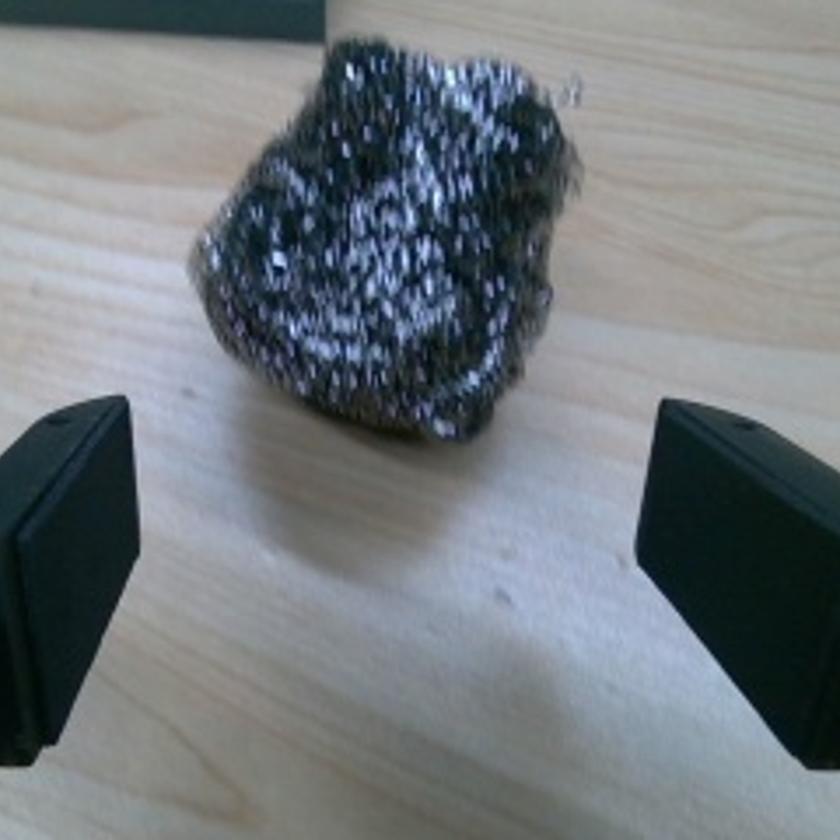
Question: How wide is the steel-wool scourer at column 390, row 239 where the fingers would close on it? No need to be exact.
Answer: about 2 inches

